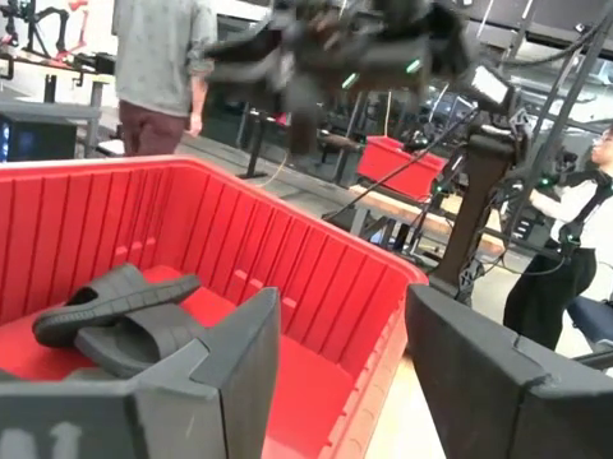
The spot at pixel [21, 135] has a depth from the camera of 290.5 cm.
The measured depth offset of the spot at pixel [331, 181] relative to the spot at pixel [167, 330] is 437.8 cm.
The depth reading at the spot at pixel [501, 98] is 54.5 cm.
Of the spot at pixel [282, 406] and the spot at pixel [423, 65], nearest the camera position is the spot at pixel [423, 65].
